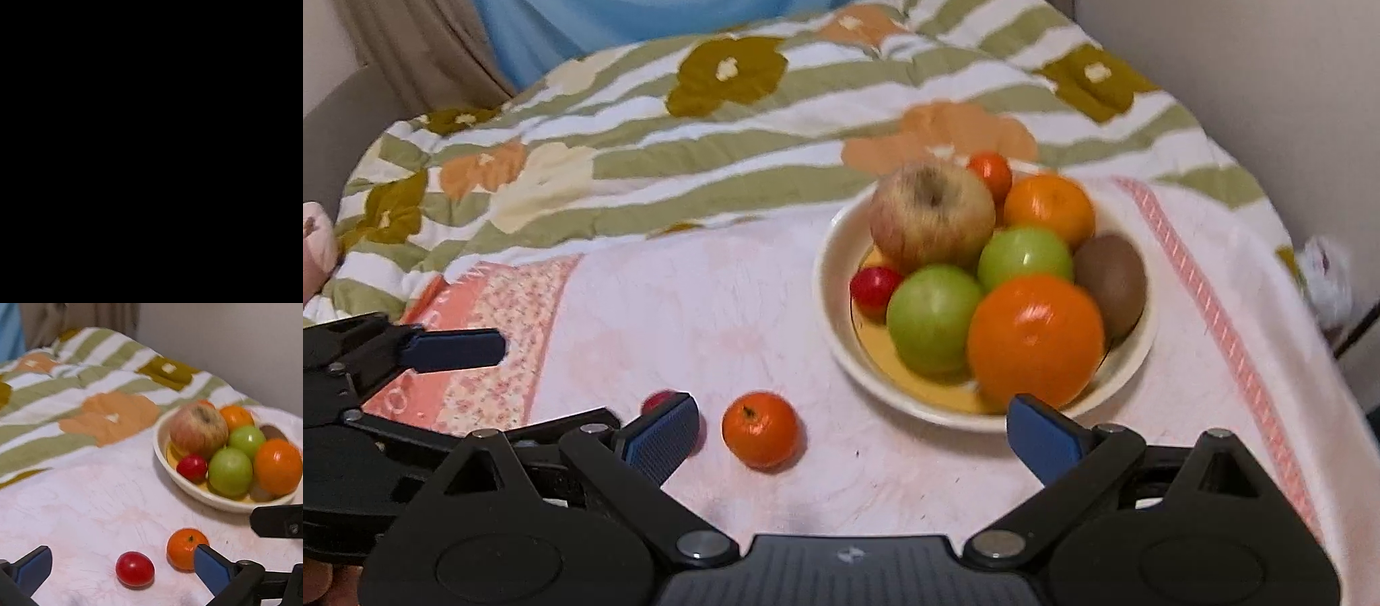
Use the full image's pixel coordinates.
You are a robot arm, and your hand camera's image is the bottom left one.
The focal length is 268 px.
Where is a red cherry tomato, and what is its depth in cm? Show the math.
Location: (134, 569)
Opposite edges: (114, 570), (155, 570)
Size in pixels = 155 − 114 = 41 px
Physical size ≈ 3.4 cm
Distance from the camera = focal length × physical size ÷ size in pixels = 268 × 3.4 ÷ 41 = 22.2 cm
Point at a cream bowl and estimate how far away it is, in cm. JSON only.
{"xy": [210, 497], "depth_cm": 25.2}
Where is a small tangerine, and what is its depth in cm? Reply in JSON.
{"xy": [185, 548], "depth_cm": 22.0}
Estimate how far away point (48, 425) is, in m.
0.681
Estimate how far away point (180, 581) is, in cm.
22.7
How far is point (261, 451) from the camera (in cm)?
25.5
